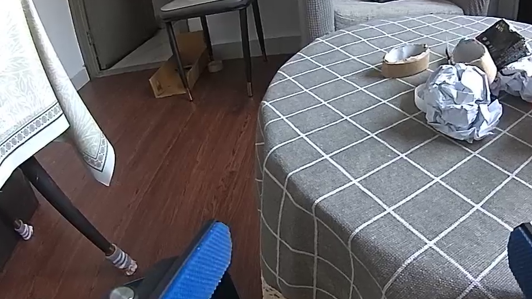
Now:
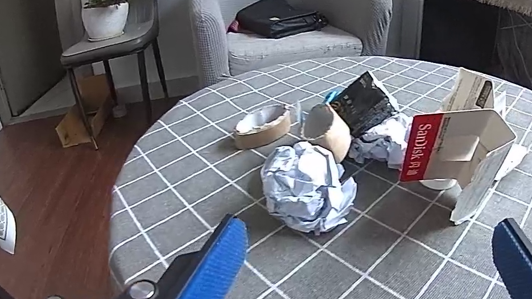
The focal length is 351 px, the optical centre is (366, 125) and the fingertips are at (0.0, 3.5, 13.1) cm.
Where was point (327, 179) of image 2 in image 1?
[483, 94]
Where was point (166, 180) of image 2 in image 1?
[318, 97]
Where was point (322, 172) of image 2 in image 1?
[479, 88]
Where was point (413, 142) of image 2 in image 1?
out of view
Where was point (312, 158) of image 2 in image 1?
[472, 75]
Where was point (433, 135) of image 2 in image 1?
out of view
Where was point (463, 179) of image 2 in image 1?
out of view
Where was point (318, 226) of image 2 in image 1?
[473, 134]
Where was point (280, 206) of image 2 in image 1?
[441, 114]
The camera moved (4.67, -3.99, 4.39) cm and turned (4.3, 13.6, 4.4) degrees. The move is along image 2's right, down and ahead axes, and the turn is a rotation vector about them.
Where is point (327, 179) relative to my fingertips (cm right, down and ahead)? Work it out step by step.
Match in image 1: (483, 94)
Lens distortion: too large to triangulate
Depth by eye ≈ 20.9 cm
Right of the camera = (x - centre x) * depth / focal length = (327 - 366) * 20.9 / 351 = -2.3 cm
Down from the camera = (y - centre y) * depth / focal length = (179 - 125) * 20.9 / 351 = 3.2 cm
From the fingertips = (right, down, depth) - fingertips = (-2.3, 3.2, 20.9) - (0.0, 3.5, 13.1) = (-2.3, -0.3, 7.8) cm
Is that point where the fingertips would close? no
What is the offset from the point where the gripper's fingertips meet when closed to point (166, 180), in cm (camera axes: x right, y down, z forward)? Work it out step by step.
Match in image 1: (318, 97)
Lens distortion: too large to triangulate
Depth by eye ≈ 24.5 cm
Right of the camera ≈ -16.0 cm
Down from the camera ≈ 4.4 cm
From the fingertips = (right, down, depth) - fingertips = (-16.0, 4.4, 24.5) - (0.0, 3.5, 13.1) = (-16.0, 0.9, 11.4) cm
Is that point where the fingertips would close? no
